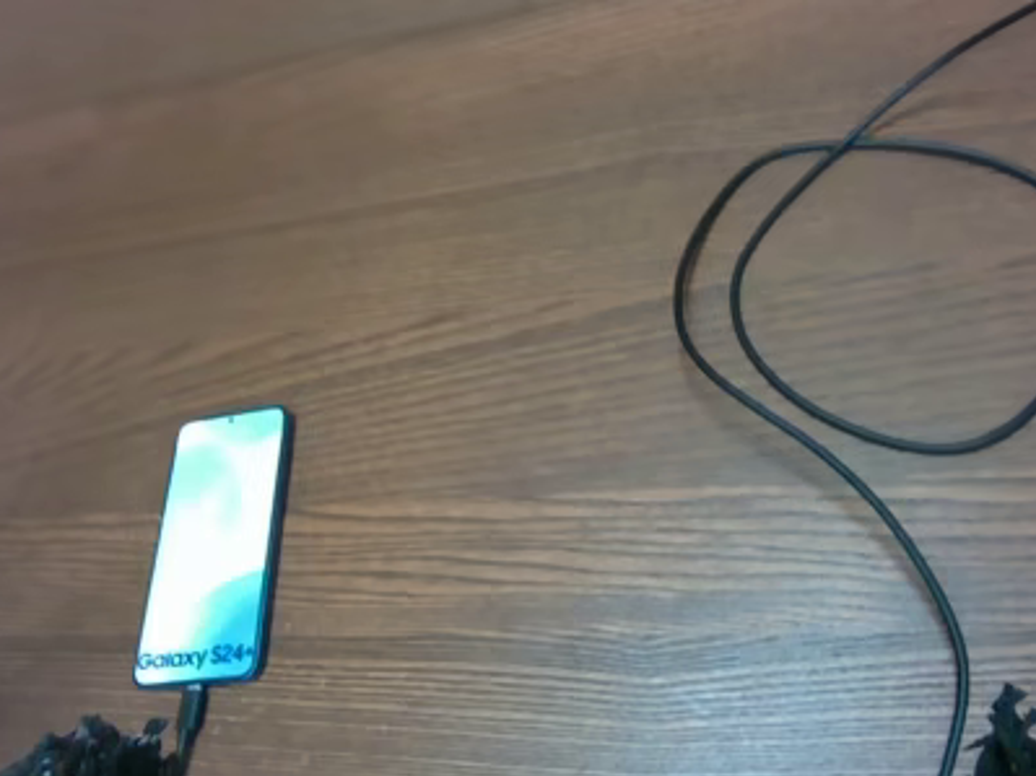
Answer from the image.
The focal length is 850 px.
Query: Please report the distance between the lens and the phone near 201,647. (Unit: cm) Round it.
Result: 44 cm
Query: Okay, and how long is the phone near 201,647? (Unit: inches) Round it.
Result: 6 in
